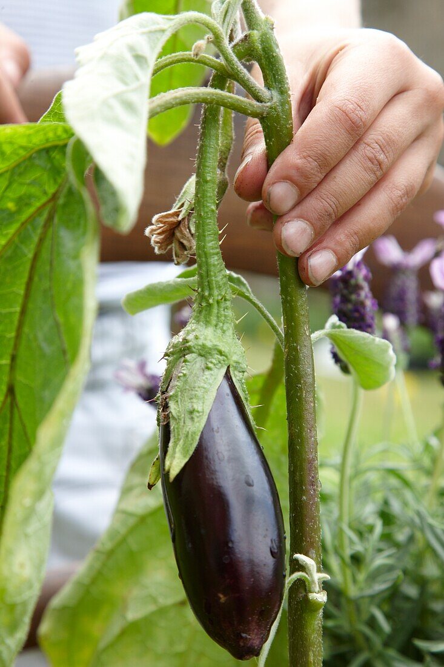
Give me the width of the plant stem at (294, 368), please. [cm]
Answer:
1.1 centimetres
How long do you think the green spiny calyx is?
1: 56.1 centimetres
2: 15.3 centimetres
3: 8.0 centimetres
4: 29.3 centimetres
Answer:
2
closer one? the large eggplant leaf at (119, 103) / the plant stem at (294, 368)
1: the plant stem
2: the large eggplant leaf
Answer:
2
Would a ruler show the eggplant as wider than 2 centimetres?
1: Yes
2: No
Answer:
1
